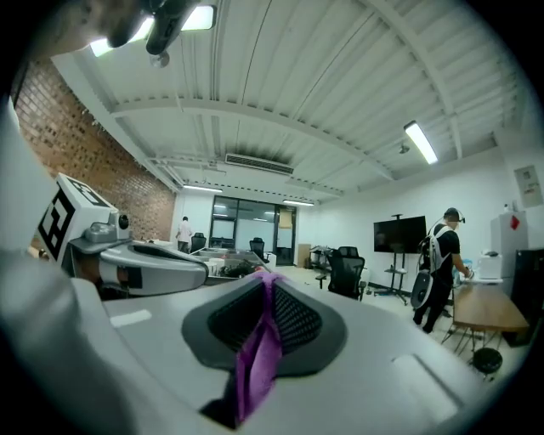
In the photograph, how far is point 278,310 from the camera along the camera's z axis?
0.090 m

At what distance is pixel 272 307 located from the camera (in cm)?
9.5

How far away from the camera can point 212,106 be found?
1.577 m

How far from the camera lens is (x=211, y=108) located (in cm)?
157.4

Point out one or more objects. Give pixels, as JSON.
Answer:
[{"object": "cloth", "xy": [259, 356]}, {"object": "person", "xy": [443, 263]}]

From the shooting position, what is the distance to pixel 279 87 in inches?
56.12
